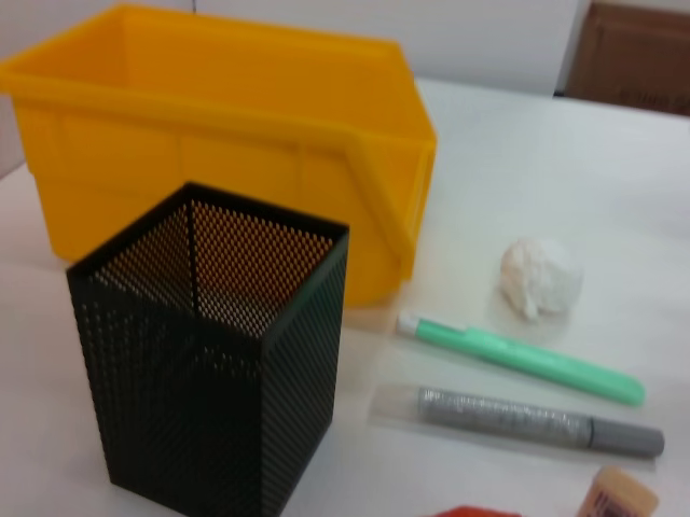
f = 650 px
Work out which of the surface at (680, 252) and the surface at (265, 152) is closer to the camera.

the surface at (265, 152)

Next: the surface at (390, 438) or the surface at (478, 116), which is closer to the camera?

the surface at (390, 438)

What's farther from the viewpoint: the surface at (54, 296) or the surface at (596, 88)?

the surface at (596, 88)

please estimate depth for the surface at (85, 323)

218 mm

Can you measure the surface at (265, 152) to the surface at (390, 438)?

144 mm

